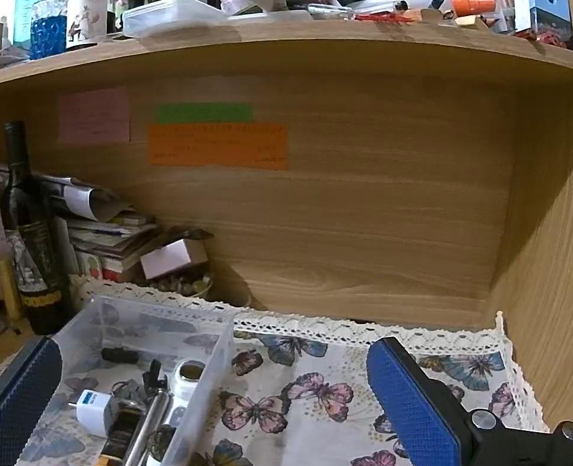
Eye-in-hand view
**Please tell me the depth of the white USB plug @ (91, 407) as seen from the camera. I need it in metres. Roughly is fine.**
0.26 m

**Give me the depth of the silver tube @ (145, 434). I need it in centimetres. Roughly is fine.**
26 cm

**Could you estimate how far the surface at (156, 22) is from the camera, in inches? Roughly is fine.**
9 in

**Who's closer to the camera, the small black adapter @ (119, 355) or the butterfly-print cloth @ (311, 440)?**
the butterfly-print cloth

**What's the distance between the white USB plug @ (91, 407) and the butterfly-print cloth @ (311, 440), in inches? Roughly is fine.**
8 in

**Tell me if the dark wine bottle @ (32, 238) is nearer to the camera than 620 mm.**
yes

